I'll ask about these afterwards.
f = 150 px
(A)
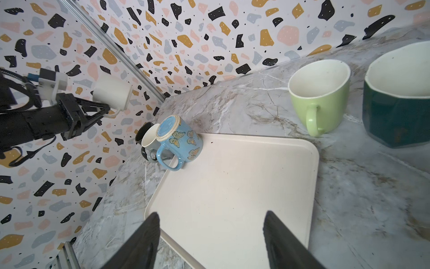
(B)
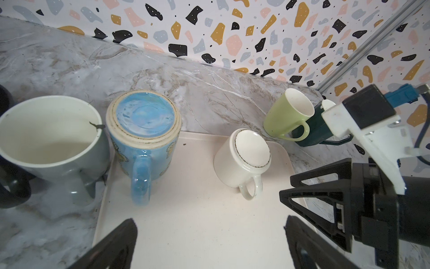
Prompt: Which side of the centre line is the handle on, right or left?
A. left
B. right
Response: A

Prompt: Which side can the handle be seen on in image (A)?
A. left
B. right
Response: B

